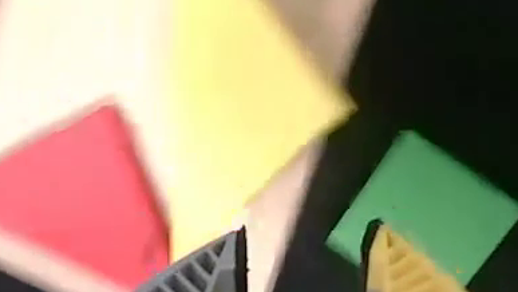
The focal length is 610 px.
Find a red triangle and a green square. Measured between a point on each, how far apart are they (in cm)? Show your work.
Red triangle: pixel (72, 192), depth ≈ 18.7 cm
Green square: pixel (433, 200), depth ≈ 15.8 cm
Offset in the image plane ≈ 10.3 cm
Depth offset = 18.7 − 15.8 = 2.9 cm
Straight-line distance = √(offset in the image plane² + depth offset²) = √(10.3² + 2.9²) = 10.7 cm
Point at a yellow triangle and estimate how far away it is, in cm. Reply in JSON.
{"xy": [250, 98], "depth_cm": 16.6}
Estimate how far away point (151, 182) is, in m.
0.184
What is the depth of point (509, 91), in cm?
15.7
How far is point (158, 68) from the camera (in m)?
0.181
